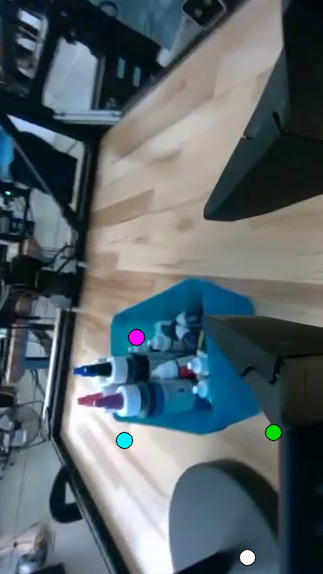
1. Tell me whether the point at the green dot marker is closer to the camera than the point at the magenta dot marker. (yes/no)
yes
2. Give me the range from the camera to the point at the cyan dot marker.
47.2 cm
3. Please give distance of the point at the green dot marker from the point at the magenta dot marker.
19.9 cm
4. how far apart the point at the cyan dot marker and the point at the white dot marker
27.4 cm
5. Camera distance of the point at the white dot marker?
22.9 cm
